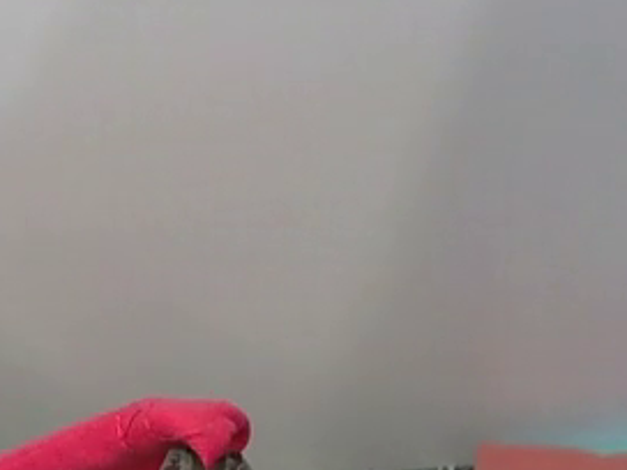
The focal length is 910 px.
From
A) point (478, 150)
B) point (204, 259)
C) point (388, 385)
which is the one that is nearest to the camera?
point (478, 150)

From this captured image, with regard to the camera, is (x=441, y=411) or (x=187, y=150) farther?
(x=441, y=411)

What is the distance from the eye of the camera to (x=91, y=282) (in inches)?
33.38

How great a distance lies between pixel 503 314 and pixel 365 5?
1.008 feet

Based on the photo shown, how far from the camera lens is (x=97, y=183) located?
80.0 centimetres

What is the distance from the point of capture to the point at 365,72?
2.458 feet

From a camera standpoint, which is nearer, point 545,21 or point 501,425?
point 545,21

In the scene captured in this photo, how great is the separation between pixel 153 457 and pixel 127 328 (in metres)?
0.741

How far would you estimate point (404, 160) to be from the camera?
0.782m

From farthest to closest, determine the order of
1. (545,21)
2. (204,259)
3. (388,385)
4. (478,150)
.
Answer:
(388,385) > (204,259) > (478,150) > (545,21)

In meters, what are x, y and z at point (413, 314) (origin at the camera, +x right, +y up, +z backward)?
(0.092, -0.075, -0.851)

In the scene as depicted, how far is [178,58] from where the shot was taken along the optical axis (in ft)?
2.455

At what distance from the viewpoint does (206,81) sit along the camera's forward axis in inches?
29.74

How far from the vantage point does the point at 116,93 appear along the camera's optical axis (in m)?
0.763

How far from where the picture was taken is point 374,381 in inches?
35.00

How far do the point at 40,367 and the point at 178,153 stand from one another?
0.284 m

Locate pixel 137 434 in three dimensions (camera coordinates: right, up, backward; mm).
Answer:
(-30, -34, -150)

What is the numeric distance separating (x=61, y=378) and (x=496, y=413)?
0.442 metres

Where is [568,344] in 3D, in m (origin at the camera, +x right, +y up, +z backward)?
(0.235, -0.103, -0.859)

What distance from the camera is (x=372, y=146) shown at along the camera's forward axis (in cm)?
77.6

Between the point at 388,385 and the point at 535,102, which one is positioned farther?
the point at 388,385

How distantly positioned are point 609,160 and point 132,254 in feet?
1.374

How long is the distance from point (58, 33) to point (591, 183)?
0.455 meters
